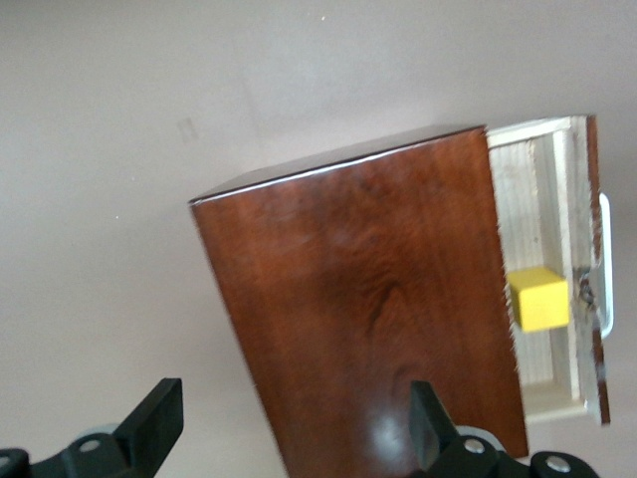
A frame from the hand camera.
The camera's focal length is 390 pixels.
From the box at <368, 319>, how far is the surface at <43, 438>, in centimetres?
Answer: 68.5 cm
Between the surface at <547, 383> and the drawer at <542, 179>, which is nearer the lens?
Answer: the drawer at <542, 179>
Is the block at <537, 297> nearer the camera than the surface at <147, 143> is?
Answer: yes
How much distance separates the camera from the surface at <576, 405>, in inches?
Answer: 16.5 in
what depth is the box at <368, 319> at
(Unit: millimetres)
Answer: 355 mm
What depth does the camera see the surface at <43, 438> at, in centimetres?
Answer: 67.9 cm
